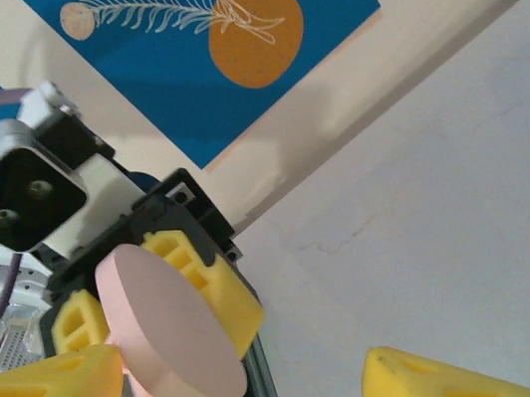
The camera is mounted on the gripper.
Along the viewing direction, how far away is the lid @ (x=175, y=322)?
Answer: Approximately 0.108 metres.
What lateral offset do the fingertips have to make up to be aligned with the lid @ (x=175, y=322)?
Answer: 0.018 metres left.
